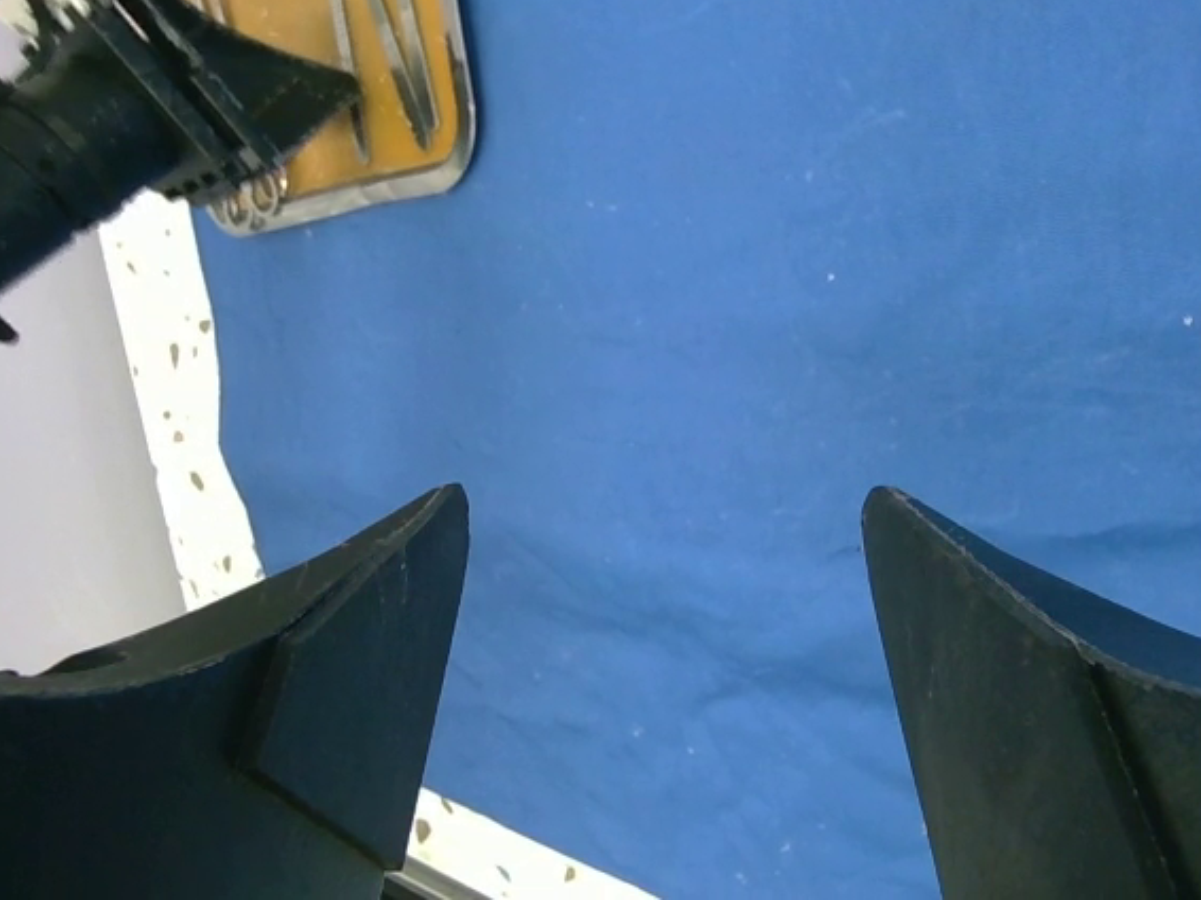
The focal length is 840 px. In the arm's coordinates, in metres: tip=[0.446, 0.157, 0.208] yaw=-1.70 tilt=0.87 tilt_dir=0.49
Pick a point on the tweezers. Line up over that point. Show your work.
Tweezers: at (385, 28)
Where the gripper would land: (958, 366)
Error right in the picture ≈ -0.291 m
Error up in the picture ≈ 0.147 m
Picture right, in the arm's axes = (cos(yaw), sin(yaw)) = (cos(-1.70), sin(-1.70)) = (-0.129, -0.992)
Picture up, in the arm's axes = (-sin(yaw), cos(yaw)) = (0.992, -0.129)
Move = error right * picture right + error up * picture up = -0.291 * (-0.129, -0.992) + 0.147 * (0.992, -0.129) = (0.183, 0.270) m
Target = tip + move = (0.446, 0.157) + (0.183, 0.270) = (0.629, 0.427) m
Length of the move = sqrt(0.183^2 + 0.270^2) = 0.326 m
Lined up to begin with (within 0.02 m)? 0.326 >= 0.02, so no
